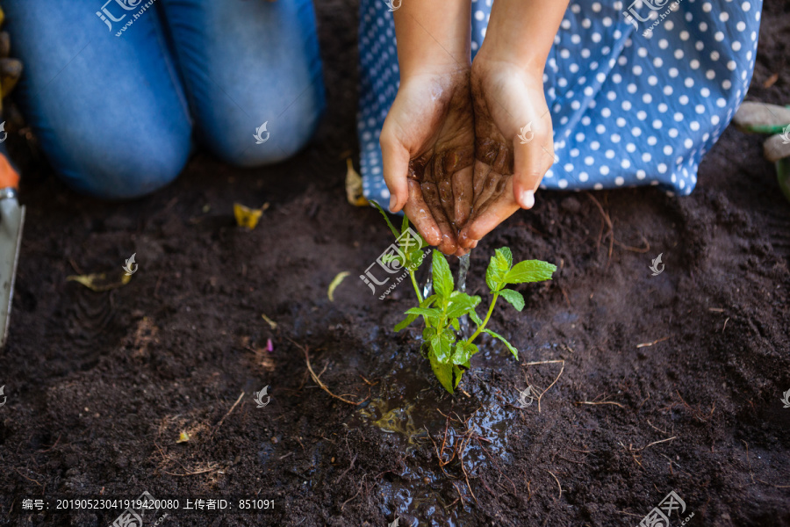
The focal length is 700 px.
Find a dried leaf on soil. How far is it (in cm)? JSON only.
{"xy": [102, 280], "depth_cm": 73.2}
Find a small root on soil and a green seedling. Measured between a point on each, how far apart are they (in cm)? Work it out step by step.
Small root on soil: at (319, 376), depth ≈ 61.5 cm
Green seedling: at (461, 304), depth ≈ 51.9 cm
Gap in the image plane ≈ 13.5 cm
Depth gap = 61.5 - 51.9 = 9.6 cm
Total distance = sqrt(gap in the image plane^2 + depth gap^2) = sqrt(13.5^2 + 9.6^2) = 16.6 cm
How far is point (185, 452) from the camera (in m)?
0.580
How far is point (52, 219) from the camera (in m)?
0.786
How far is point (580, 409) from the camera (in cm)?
58.6
